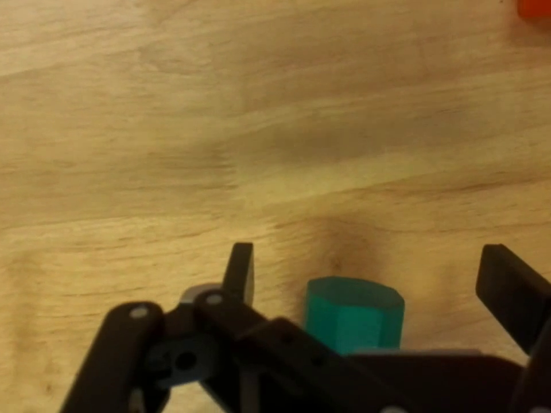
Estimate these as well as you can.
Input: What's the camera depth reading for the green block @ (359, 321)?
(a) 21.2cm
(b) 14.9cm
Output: (b)
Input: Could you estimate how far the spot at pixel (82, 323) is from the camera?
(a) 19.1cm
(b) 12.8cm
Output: (a)
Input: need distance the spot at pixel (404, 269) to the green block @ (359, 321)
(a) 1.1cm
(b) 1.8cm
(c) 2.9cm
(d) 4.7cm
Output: (d)
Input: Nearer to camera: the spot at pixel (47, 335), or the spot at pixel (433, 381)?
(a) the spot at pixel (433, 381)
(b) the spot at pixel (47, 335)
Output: (a)
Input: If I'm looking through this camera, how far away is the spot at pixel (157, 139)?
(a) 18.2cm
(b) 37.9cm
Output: (a)
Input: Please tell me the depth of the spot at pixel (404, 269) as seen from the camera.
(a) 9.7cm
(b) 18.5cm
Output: (b)
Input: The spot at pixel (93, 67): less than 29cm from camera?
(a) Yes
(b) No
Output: (a)
